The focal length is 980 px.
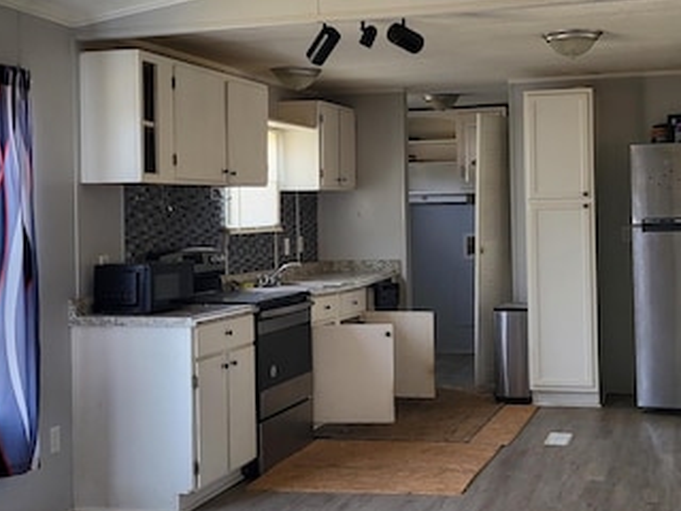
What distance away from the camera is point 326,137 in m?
6.93

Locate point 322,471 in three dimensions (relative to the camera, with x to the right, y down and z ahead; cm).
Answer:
(-9, 110, 510)

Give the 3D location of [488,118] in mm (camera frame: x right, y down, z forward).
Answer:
(1129, -1047, 7328)

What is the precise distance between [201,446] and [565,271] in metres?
2.94

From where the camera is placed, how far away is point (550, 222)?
642cm

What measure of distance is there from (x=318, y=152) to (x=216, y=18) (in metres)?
2.34

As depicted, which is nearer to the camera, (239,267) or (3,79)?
(3,79)

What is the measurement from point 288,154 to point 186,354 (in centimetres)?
275

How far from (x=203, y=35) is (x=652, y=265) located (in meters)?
3.17

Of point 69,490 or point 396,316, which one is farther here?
point 396,316

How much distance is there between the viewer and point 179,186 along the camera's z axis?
18.0 ft

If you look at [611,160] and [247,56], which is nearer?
[247,56]

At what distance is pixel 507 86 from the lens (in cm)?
723

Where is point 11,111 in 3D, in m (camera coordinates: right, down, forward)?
(-1.35, -0.60, 4.14)

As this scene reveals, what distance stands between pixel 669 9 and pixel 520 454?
97.3 inches

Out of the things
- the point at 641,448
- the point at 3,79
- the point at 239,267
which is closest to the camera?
the point at 3,79

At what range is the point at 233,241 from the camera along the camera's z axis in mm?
6263

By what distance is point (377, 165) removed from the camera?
24.5ft

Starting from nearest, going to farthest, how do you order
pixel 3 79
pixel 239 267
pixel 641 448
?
pixel 3 79 < pixel 641 448 < pixel 239 267

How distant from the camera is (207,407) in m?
4.54

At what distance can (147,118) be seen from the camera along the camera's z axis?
4.71 meters

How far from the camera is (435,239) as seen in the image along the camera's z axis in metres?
9.20

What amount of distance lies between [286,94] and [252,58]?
1333 millimetres
